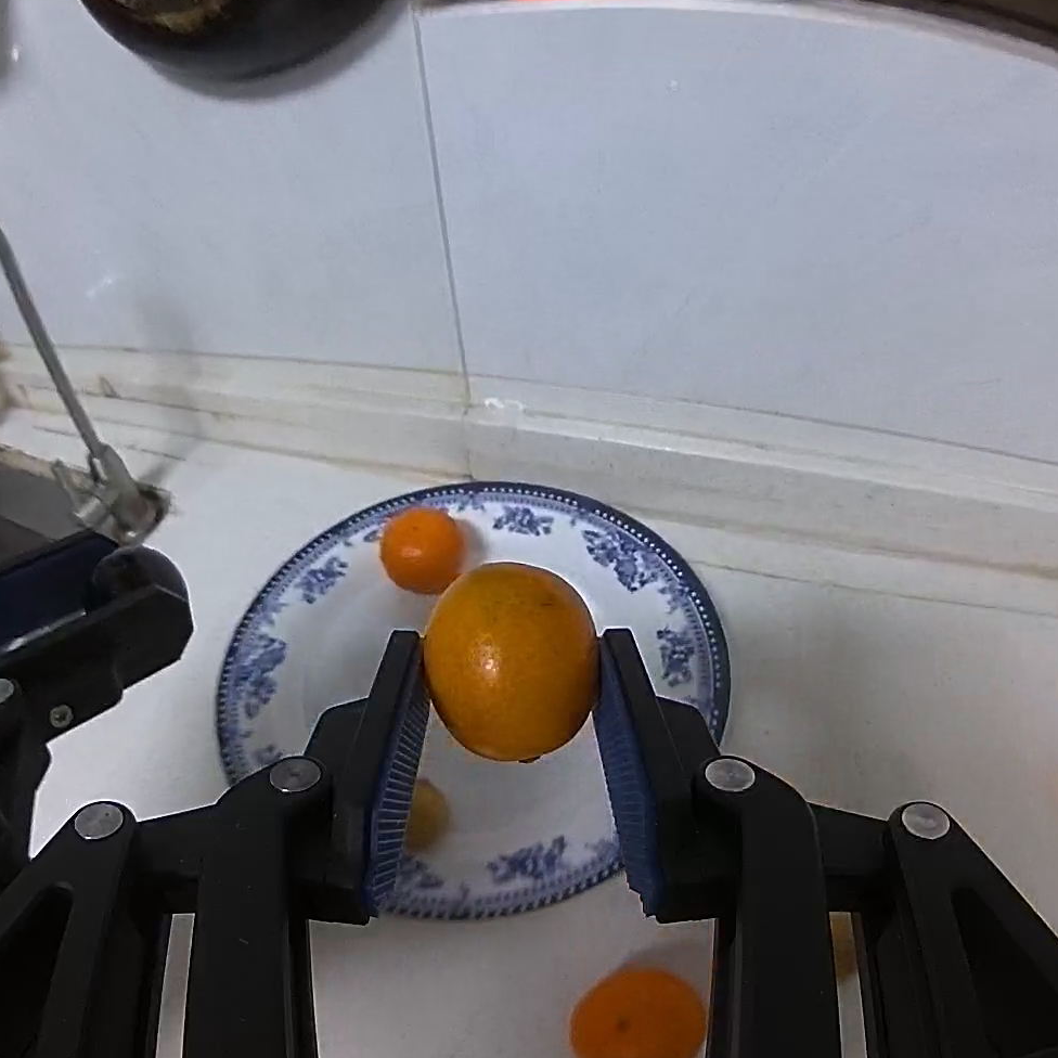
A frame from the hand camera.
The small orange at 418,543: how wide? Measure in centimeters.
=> 3.9 cm
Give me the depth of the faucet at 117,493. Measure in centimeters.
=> 37.6 cm
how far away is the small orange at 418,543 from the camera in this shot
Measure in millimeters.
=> 302 mm
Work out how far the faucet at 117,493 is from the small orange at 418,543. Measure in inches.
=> 8.8 in
